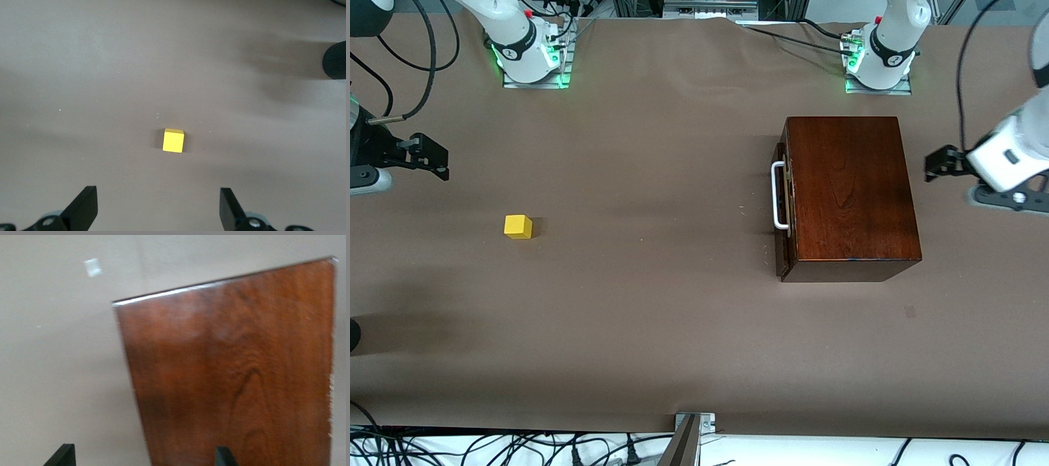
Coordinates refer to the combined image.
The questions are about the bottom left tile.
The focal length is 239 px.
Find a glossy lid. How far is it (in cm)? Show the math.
Pixel: (228, 384)
Opposite edges: (139, 414), (330, 375)
Span in the image = √((330 − 139)² + (414 − 375)²) = 195 px
Real span ≈ 25.2 cm
Distance from the camera = focal length × real span ÷ span in the image = 239 × 25.2 ÷ 195 = 30.9 cm
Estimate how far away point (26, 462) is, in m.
0.592
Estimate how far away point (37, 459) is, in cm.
58.9
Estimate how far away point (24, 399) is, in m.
0.544
